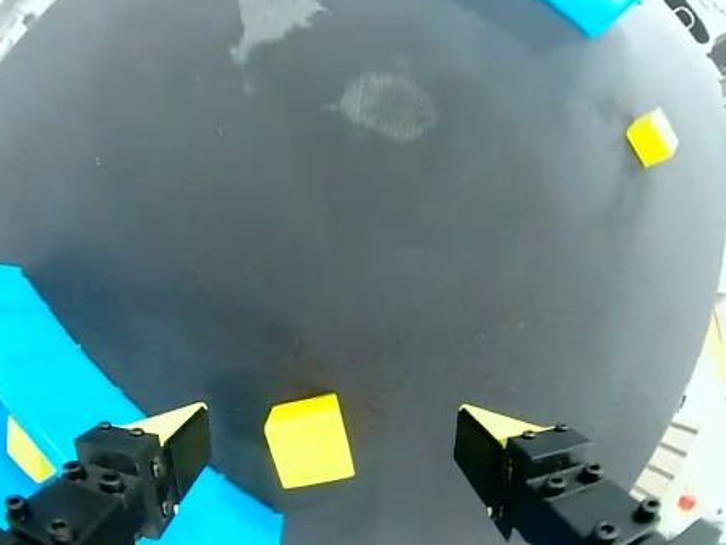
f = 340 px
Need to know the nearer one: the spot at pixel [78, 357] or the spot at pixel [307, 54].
The spot at pixel [78, 357].
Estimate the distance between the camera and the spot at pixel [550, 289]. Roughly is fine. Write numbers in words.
One hundred sixty-seven millimetres.
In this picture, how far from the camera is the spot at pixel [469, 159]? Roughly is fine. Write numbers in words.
One hundred sixty-five millimetres.
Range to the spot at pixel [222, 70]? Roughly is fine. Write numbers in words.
One hundred fifty-three millimetres.
